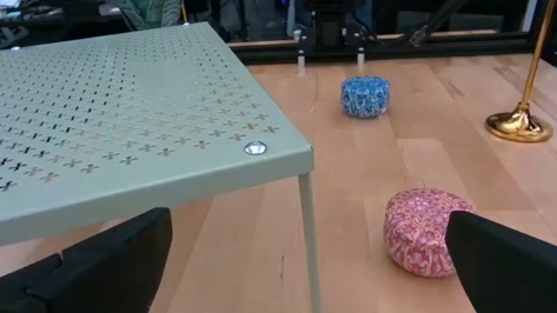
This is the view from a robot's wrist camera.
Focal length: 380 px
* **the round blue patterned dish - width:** 6 centimetres
